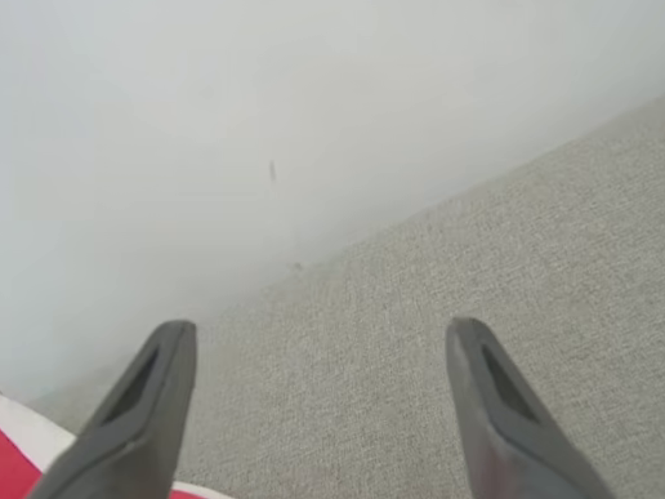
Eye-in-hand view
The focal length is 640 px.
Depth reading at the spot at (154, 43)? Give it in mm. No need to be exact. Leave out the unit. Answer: 437
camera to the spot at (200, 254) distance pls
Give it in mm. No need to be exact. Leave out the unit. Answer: 537
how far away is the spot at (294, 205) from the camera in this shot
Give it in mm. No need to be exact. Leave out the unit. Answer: 516
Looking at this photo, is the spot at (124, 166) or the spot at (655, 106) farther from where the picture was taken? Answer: spot at (124, 166)
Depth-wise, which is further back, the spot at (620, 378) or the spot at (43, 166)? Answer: spot at (43, 166)
